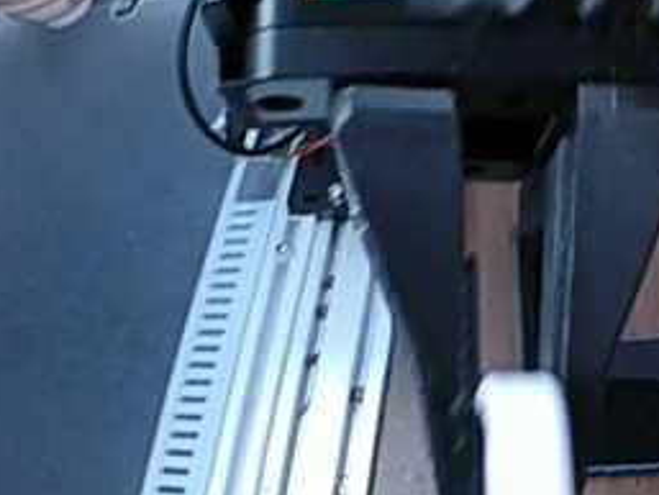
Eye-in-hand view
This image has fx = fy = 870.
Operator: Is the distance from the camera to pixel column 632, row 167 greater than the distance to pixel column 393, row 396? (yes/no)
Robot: No
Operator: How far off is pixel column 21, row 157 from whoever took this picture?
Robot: Roughly 0.675 m
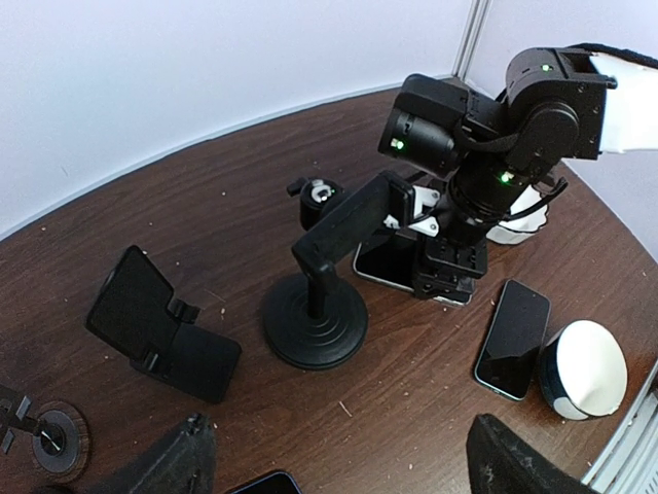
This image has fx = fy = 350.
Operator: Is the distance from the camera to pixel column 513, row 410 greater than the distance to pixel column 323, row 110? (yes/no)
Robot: No
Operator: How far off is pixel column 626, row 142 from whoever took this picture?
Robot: Roughly 0.165 m
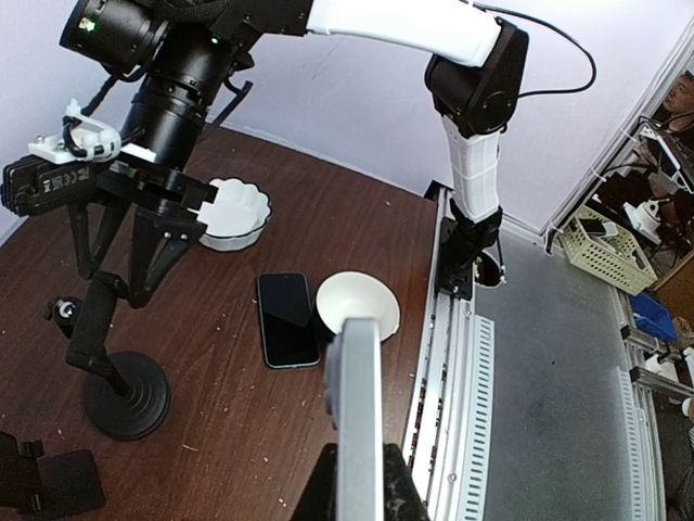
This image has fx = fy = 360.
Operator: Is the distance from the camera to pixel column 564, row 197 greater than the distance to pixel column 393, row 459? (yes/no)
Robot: Yes
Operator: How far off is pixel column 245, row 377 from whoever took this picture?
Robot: Roughly 0.429 m
